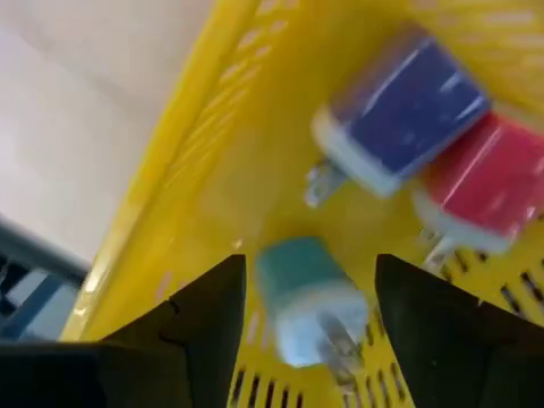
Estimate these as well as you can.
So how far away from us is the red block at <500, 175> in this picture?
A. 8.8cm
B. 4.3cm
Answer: A
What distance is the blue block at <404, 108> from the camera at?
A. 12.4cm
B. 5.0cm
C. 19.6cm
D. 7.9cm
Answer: D
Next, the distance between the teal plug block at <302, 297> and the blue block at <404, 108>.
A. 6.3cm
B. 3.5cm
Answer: A
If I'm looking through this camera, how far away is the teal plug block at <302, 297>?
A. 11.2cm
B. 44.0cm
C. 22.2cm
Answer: A
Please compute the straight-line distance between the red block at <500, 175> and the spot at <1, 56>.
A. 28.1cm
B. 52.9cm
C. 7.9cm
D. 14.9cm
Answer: D
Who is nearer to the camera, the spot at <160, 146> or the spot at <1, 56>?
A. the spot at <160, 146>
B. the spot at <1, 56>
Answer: A
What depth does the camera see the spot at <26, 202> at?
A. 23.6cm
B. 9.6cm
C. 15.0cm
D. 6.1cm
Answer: C
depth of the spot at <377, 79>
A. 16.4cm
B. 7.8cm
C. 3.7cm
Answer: B
